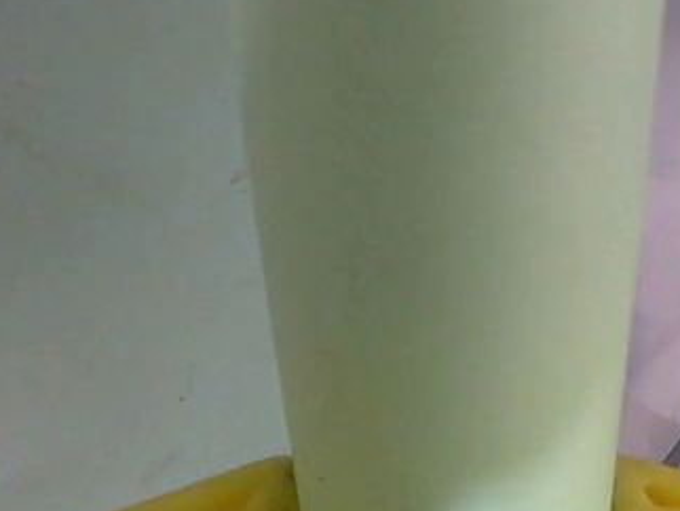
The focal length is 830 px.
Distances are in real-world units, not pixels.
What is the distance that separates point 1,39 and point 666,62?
22.4 centimetres

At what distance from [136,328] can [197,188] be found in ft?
0.077

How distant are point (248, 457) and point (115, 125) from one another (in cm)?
7.3

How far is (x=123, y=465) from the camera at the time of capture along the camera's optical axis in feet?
0.461

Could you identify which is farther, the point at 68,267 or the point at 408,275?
the point at 68,267

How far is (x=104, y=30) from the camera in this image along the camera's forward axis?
113mm

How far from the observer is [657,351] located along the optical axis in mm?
348

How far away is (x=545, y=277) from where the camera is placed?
50 millimetres

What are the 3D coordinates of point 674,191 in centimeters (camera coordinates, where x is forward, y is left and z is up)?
(30.7, -12.9, 2.4)

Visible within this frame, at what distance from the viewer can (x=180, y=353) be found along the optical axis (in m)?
0.142

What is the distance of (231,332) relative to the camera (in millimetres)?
149

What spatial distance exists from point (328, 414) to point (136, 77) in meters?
0.076

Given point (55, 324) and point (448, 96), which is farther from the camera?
point (55, 324)

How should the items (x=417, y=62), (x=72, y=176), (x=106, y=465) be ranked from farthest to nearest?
1. (x=106, y=465)
2. (x=72, y=176)
3. (x=417, y=62)

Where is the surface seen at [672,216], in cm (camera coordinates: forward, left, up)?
(31.3, -13.0, 1.5)

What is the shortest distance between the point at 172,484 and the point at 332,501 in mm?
94

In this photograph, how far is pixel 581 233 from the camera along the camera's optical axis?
49 millimetres

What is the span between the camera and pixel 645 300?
31.7 cm

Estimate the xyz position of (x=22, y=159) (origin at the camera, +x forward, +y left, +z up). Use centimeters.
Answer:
(11.1, 4.0, 1.3)

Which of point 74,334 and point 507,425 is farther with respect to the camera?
point 74,334

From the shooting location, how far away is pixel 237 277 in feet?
0.481

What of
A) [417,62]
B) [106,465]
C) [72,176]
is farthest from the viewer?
[106,465]

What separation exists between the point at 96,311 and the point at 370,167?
3.52 inches
